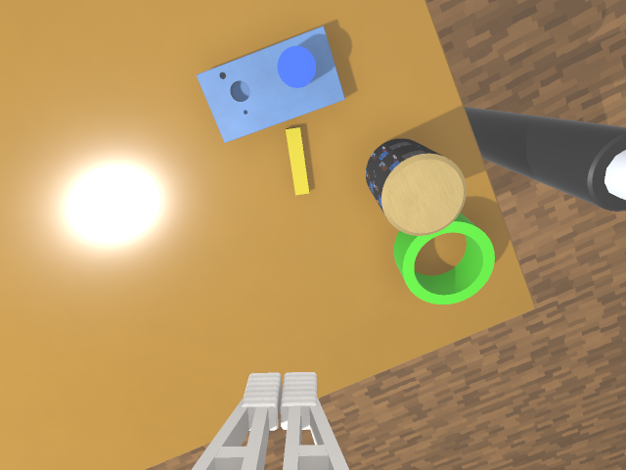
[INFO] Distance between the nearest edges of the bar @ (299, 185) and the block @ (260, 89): 9 mm
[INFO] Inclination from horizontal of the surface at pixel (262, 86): 0 degrees
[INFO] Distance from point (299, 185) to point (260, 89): 107 mm
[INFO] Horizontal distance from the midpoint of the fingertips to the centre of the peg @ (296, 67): 95 mm
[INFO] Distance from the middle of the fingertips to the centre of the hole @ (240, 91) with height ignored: 96 mm
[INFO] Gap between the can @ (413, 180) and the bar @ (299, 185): 65 mm
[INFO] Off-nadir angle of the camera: 21 degrees
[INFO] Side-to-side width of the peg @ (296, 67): 35 mm
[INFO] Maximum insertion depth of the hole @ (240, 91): 14 mm
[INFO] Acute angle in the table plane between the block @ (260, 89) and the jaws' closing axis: 18 degrees
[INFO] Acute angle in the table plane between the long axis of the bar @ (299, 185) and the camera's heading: 6 degrees
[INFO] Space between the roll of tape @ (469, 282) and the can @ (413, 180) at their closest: 20 mm
